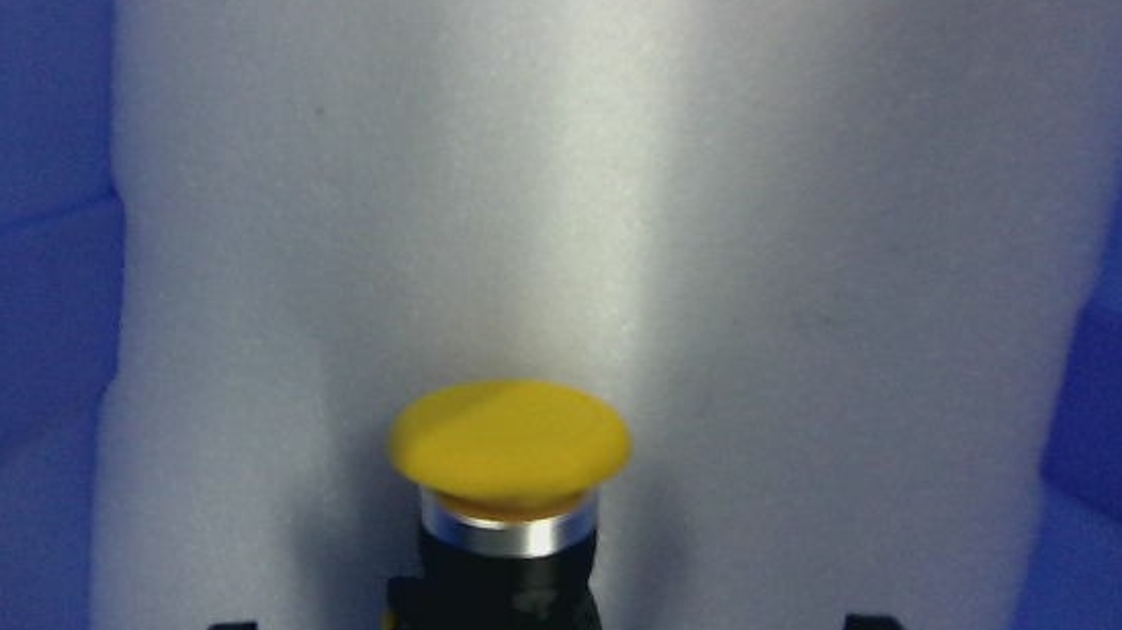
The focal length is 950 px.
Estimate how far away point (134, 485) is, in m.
0.17
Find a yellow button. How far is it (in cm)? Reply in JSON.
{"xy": [500, 444], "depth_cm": 15.4}
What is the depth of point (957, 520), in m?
0.18
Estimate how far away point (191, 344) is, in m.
0.17
